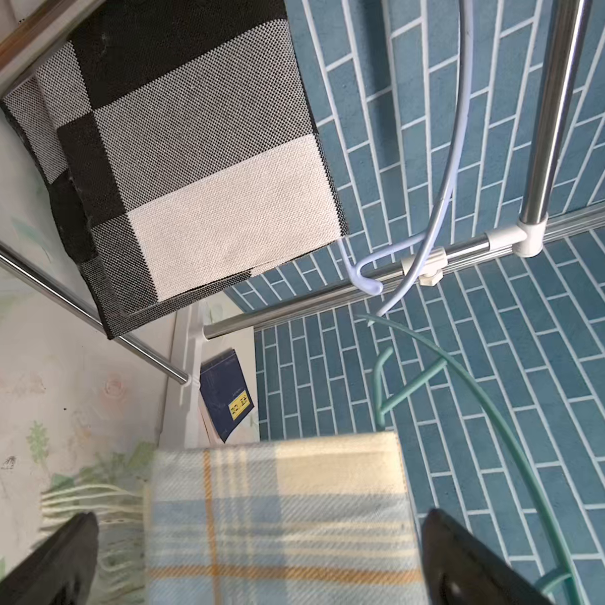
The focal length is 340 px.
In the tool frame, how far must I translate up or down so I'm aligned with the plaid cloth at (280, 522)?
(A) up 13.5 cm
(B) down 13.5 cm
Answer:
(B)
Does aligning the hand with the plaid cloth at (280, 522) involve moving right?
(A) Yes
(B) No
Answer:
(A)
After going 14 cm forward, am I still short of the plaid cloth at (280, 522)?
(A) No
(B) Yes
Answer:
(A)
